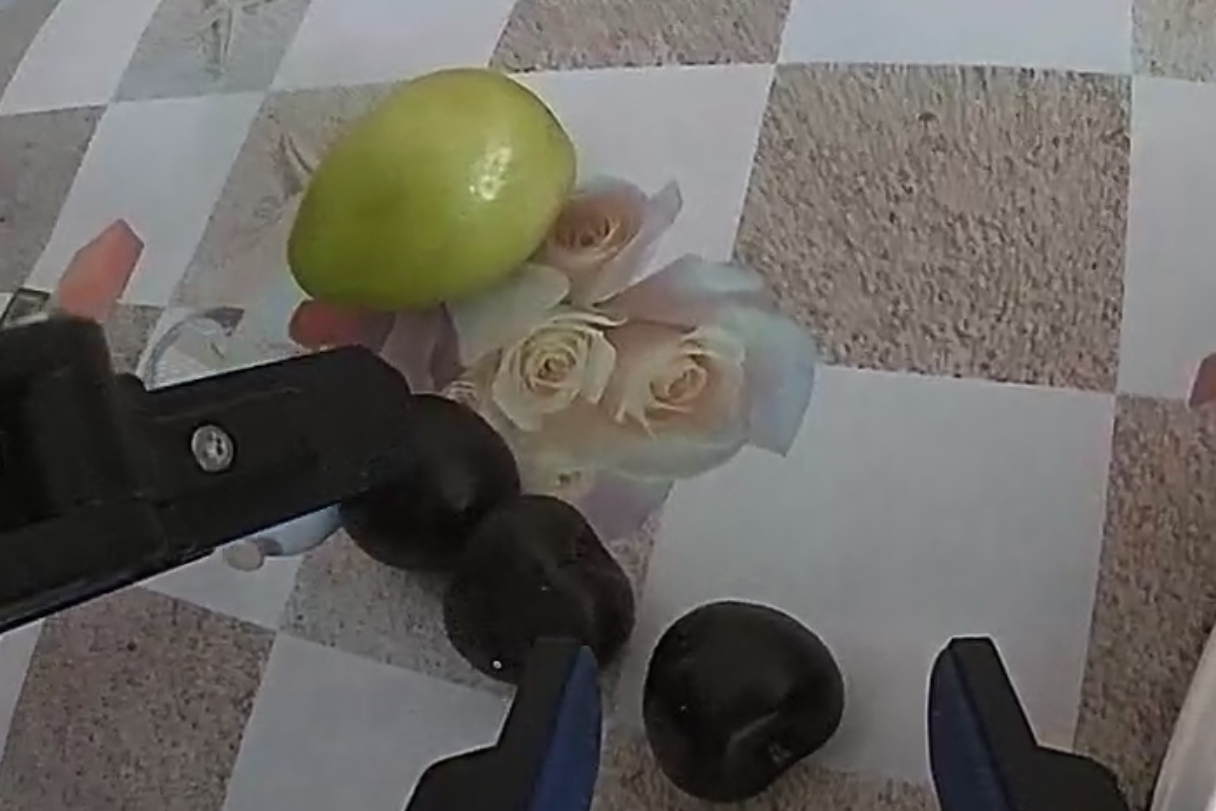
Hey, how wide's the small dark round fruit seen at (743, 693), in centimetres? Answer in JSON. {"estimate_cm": 2.6}
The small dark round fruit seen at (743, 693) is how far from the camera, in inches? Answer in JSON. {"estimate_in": 5.2}
